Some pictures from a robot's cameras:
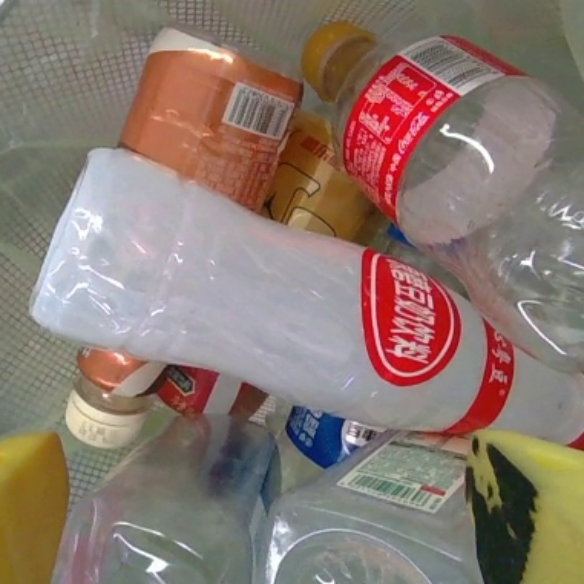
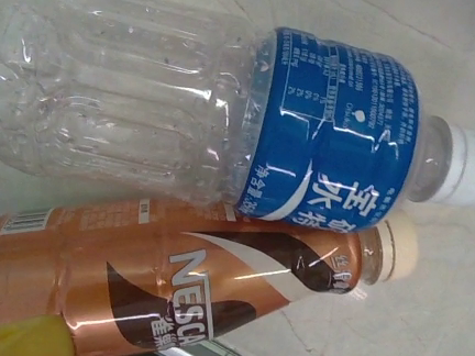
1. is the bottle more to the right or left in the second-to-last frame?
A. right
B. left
A. right
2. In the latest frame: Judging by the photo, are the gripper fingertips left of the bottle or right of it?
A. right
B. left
A. right
